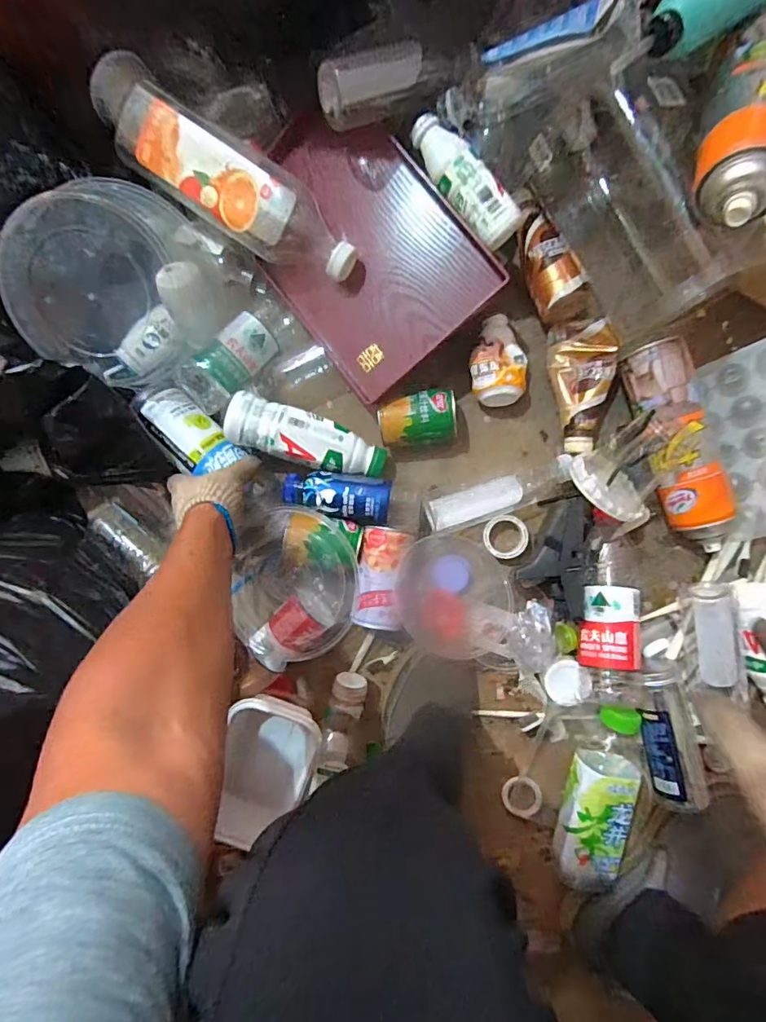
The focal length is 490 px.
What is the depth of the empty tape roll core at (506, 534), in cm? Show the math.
Endpoints: (482, 539), (530, 539)
Physical size ≈ 6.2 cm
Size in pixels = 530 - 482 = 48 px
Depth = focal length × physical size / size in pixels = 490 × 6.2 / 48 = 63.3 cm
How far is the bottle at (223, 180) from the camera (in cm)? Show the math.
Endpoints: (90, 77), (349, 277)
Physical size ≈ 37.4 cm
Size in pixels = √((349 - 90)² + (277 - 77)²) = 327 px
Depth = focal length × physical size / size in pixels = 490 × 37.4 / 327 = 56.0 cm
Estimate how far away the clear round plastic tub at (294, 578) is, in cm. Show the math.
Endpoints: (278, 505), (278, 672)
Physical size ≈ 21.3 cm
Size in pixels = 672 - 505 = 167 px
Depth = focal length × physical size / size in pixels = 490 × 21.3 / 167 = 62.5 cm
